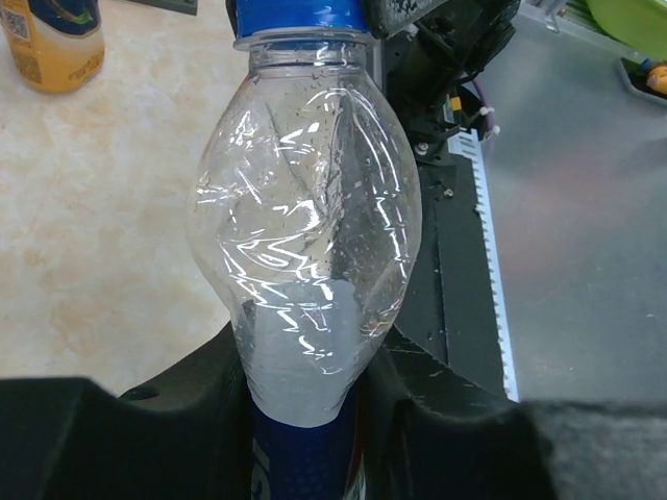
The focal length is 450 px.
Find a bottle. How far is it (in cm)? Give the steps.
Location: (310, 230)
Opposite edges: (192, 250), (417, 250)
Span in pixels = 417 - 192 = 225 px
Real span ≈ 4.7 cm
Depth = focal length * real span / span in pixels = 450 * 4.7 / 225 = 9.4 cm
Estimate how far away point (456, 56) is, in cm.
39.9
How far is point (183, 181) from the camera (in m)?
0.360
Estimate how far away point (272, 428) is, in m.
0.096
